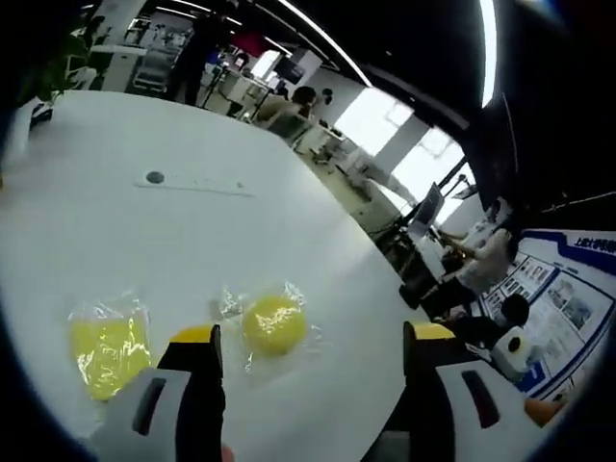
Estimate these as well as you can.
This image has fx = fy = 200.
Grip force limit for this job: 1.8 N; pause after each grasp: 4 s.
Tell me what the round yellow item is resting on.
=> The round yellow item is on the white table, in clear plastic wrapping.
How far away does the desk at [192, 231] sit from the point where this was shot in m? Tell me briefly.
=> About 0.30 metres.
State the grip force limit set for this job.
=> The grip force limit is 1.8 N.
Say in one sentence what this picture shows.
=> A wide-angle view from a gripper shows two plastic-wrapped yellow items on a white table in a busy office.
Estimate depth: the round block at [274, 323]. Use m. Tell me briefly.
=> Around 0.24 metres.
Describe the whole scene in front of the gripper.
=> A white table fills much of the view, with a round yellow item and a square yellow item on it, each in clear plastic wrapping. The gripper's dark and grey fingers with yellow tips reach in from the bottom. Behind the table is an office with people, desks, bright windows and a display board on the right.
